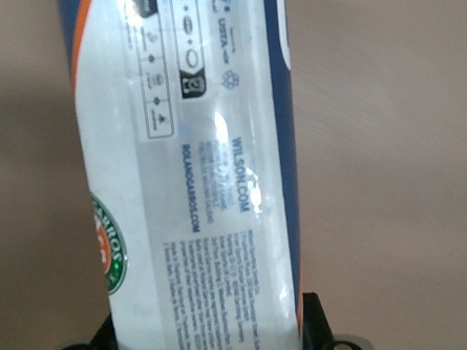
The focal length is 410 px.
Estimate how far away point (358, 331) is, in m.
0.218
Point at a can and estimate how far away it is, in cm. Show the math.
Pixel: (193, 140)
Endpoints: (86, 166), (295, 151)
Span in pixels = sqrt((295 - 86)^2 + (166 - 151)^2) = 210 px
True span: about 5.6 cm
Distance = focal length * true span / span in pixels = 410 * 5.6 / 210 = 10.9 cm
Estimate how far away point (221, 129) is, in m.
0.104
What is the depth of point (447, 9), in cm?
20.2
